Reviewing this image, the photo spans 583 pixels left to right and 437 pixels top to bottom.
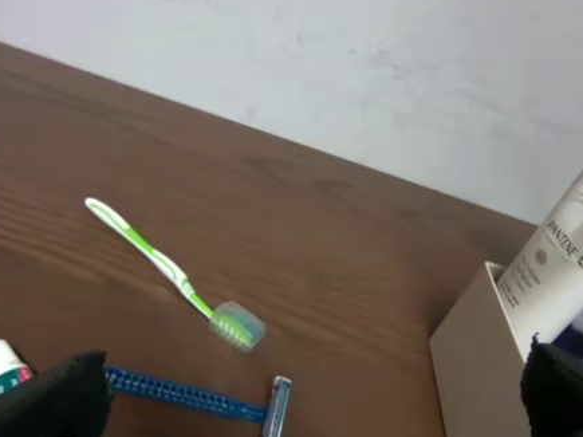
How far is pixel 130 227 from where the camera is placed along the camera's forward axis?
34.9 cm

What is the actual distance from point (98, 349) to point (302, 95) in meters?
0.41

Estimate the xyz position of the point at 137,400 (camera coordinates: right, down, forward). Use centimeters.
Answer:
(-8.6, 10.2, 24.8)

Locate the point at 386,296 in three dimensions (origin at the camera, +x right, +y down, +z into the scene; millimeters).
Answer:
(87, 71, 392)

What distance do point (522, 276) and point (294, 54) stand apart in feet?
1.30

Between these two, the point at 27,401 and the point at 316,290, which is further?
the point at 316,290

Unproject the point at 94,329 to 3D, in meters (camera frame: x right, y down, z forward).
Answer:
(-0.123, 0.069, 0.276)

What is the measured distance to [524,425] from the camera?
22.0cm

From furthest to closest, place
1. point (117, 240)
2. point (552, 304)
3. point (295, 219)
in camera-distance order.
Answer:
1. point (295, 219)
2. point (117, 240)
3. point (552, 304)

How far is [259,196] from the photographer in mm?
465

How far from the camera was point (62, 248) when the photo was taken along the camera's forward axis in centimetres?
32.1

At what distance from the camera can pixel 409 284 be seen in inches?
16.50

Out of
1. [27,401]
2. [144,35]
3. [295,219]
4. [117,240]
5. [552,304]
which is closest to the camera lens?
[27,401]

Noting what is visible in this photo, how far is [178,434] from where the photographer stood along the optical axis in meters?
0.24

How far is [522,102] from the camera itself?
551 millimetres

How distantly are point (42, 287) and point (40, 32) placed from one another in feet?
1.40

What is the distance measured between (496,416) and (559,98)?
464mm

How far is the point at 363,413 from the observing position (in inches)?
11.28

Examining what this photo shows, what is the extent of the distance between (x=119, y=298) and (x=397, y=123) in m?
0.42

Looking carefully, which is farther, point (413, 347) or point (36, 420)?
point (413, 347)

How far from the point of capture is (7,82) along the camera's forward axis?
0.49 metres

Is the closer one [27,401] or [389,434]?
[27,401]

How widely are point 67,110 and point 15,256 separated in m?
0.24
